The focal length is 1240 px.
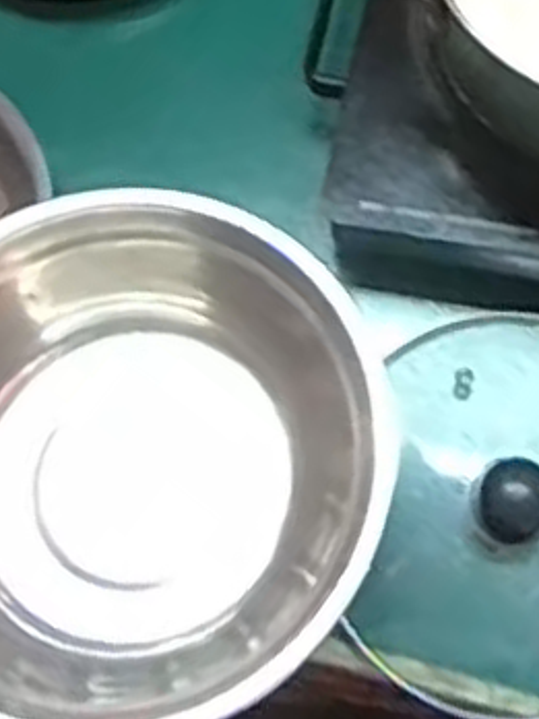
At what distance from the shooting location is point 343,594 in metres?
0.519

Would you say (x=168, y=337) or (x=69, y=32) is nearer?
(x=168, y=337)

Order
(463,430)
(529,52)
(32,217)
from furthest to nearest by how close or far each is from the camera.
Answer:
(463,430) > (529,52) > (32,217)

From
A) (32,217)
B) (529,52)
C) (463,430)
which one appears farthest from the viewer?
(463,430)

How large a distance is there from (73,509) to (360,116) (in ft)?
0.845

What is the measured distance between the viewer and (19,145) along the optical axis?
703 mm

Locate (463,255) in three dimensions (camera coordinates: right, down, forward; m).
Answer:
(0.106, -0.056, 0.672)

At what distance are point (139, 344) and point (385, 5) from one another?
9.45 inches

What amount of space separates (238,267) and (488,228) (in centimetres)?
15.7

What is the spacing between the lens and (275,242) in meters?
0.563

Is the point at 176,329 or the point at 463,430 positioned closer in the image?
the point at 176,329

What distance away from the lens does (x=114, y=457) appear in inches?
24.32

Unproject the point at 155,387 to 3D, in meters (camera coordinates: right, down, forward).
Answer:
(-0.055, 0.012, 0.623)

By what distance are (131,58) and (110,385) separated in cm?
30.1

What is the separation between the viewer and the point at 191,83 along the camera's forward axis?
825 mm

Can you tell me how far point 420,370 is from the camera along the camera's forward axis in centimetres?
71.9

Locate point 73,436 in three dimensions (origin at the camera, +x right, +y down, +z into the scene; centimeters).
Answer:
(-9.3, 3.5, 61.8)

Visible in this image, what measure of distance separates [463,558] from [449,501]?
3.3 centimetres

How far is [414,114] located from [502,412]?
0.179m

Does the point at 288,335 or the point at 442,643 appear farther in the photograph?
the point at 442,643

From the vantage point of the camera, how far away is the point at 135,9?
831 millimetres

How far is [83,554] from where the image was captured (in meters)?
0.602

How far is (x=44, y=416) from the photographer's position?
0.618 metres
